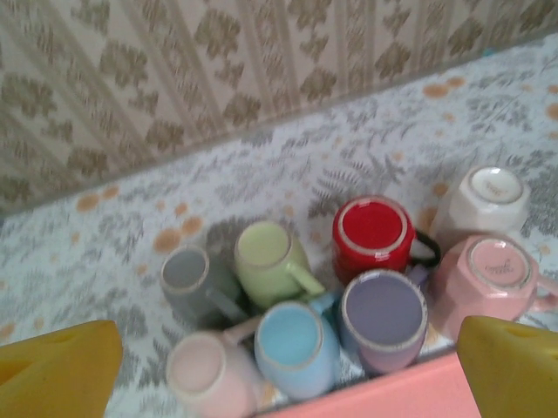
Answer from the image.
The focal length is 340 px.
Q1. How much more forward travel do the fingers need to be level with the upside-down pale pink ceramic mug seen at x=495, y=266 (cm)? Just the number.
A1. 16.5

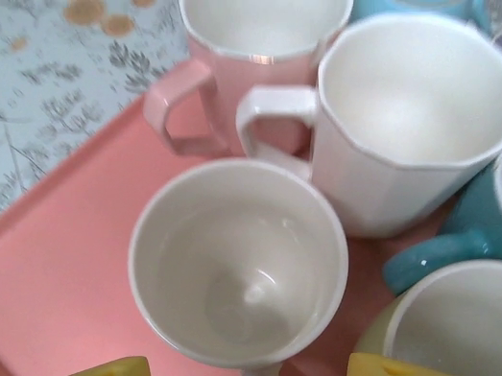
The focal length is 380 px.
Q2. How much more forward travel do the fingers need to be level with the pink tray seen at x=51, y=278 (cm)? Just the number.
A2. 13.6

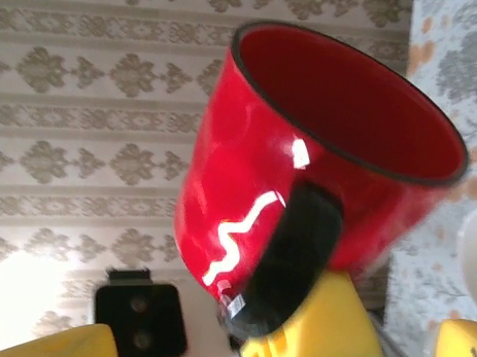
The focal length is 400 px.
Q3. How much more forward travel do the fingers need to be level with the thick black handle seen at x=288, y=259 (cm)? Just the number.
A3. 2.0

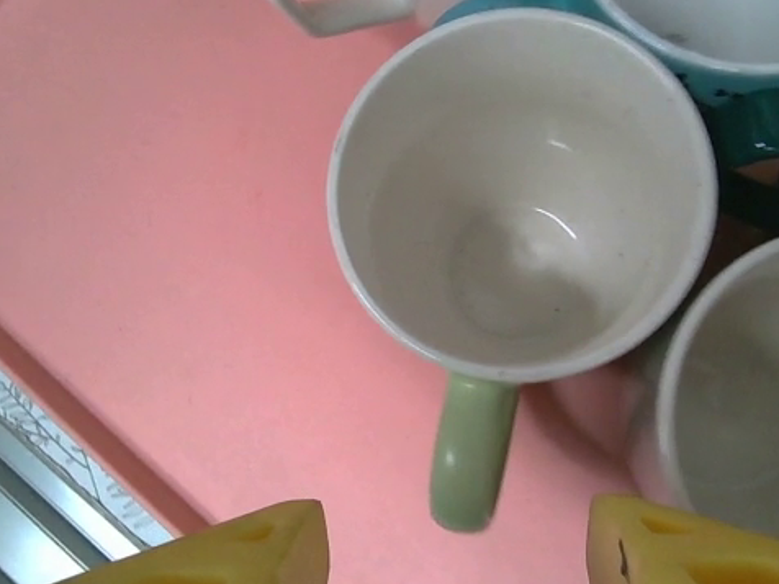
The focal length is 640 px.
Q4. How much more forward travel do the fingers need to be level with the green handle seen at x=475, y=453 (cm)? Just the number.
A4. 4.1

